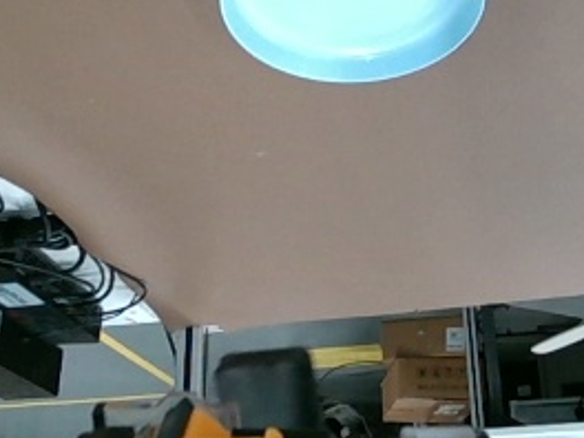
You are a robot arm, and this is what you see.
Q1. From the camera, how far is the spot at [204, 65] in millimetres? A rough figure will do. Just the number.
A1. 686

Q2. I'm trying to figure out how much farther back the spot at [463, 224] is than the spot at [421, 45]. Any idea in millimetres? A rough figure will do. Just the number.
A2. 293

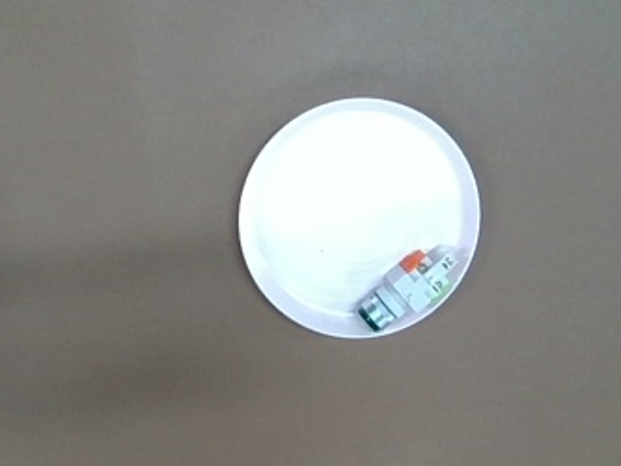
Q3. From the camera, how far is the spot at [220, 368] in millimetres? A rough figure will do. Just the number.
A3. 588

